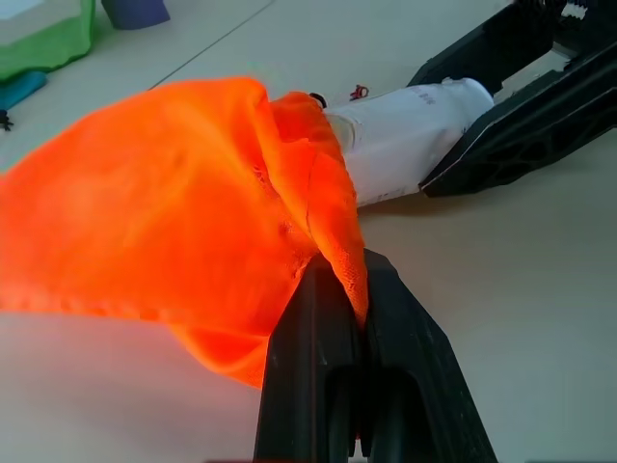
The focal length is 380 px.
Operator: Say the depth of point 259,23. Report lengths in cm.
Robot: I'd estimate 35 cm.
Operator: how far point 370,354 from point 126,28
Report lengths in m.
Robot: 0.48 m
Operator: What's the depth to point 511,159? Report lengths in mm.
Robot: About 133 mm from the camera.
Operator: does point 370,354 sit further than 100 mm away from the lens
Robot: No.
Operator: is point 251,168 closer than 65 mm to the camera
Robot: No.
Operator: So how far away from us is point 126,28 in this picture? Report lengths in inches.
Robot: The camera is 16 in from point 126,28.
